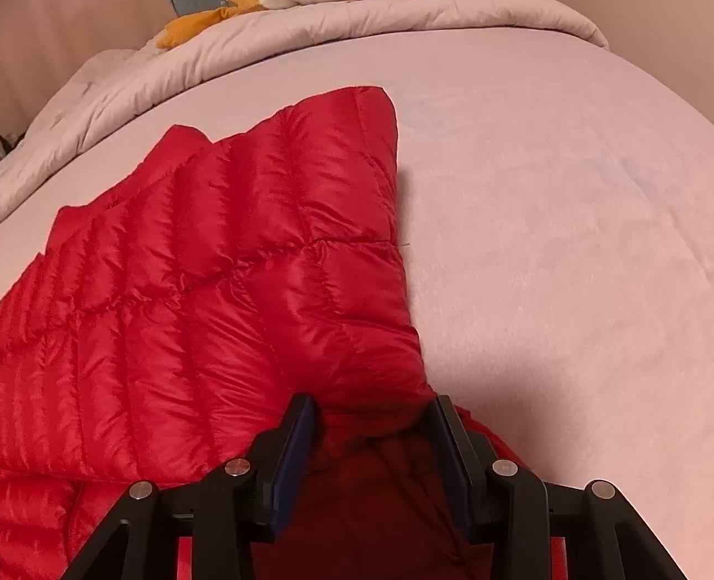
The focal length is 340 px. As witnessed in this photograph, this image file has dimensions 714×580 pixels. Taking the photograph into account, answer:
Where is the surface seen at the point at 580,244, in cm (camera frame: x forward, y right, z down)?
(15.0, 11.7, -2.7)

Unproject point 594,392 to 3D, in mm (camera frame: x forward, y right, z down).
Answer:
(108, 96, 39)

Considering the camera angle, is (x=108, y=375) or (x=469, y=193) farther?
(x=469, y=193)

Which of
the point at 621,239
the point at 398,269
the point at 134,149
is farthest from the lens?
the point at 134,149

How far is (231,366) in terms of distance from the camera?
0.11m

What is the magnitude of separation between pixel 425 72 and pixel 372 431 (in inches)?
13.93

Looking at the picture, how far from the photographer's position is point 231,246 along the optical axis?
127 millimetres

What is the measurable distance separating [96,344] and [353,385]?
128 millimetres

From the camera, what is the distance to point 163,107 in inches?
16.63

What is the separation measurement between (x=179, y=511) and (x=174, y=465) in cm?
4.5

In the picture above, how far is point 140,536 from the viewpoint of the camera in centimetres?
4.5

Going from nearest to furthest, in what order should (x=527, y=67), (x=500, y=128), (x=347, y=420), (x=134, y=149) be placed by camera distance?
(x=347, y=420) → (x=500, y=128) → (x=527, y=67) → (x=134, y=149)

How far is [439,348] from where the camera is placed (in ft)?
0.44

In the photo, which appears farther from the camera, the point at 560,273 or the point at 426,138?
the point at 426,138

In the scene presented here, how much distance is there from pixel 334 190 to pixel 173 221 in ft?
0.27

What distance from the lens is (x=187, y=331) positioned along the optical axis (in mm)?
119

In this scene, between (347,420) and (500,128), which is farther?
(500,128)

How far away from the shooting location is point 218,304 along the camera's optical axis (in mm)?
120

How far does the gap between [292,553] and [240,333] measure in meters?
0.07

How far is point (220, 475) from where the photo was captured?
0.216 feet

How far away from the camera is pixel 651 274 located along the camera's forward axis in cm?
13.2

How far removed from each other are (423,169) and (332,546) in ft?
0.66

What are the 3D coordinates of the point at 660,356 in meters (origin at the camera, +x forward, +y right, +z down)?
(0.108, 0.140, 0.027)
